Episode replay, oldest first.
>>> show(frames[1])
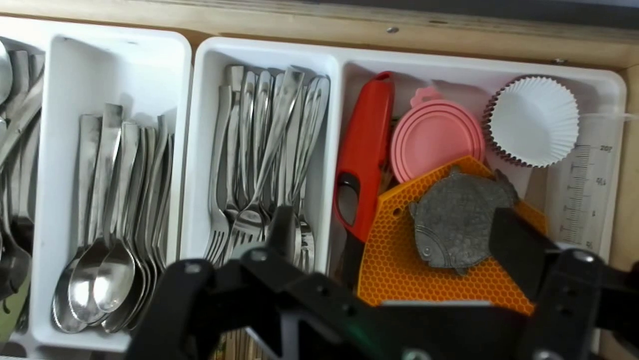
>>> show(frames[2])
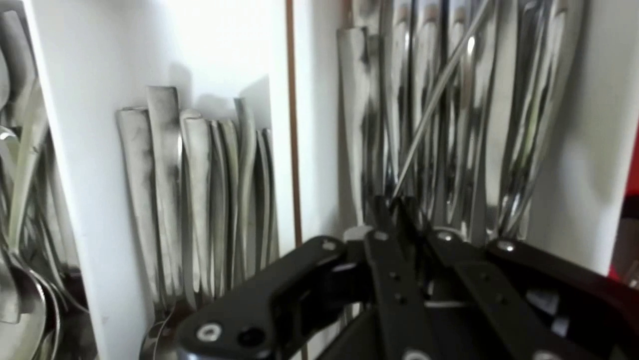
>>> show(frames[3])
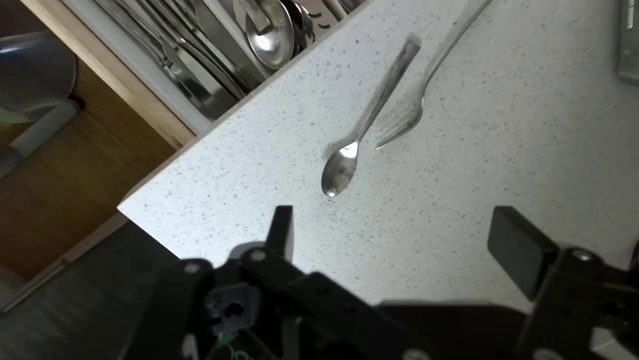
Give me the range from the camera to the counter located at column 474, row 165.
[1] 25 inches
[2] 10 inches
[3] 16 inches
3
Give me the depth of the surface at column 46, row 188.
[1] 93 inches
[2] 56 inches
2
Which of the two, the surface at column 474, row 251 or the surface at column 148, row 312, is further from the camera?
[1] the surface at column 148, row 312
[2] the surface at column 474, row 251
2
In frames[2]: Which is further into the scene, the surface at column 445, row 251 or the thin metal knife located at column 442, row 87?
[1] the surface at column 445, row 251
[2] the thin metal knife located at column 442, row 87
2
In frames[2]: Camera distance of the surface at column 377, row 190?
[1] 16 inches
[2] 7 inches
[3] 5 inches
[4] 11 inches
2
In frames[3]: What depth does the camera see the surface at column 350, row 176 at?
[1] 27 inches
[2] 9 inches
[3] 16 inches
3
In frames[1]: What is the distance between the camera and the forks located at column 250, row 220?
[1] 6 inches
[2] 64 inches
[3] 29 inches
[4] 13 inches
4
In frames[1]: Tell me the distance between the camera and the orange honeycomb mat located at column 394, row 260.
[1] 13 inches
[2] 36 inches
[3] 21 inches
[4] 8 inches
1
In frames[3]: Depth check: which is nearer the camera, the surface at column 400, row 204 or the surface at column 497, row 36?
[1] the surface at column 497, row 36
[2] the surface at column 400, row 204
1
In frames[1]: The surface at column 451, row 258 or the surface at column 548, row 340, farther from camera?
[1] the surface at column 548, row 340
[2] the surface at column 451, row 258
2
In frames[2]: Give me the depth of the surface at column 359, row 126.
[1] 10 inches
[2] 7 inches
2
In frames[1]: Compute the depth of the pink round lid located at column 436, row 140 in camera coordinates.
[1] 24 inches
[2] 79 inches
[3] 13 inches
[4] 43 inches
3
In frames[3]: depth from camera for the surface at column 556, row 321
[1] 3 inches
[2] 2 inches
1
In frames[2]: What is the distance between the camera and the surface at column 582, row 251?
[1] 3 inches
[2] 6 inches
2
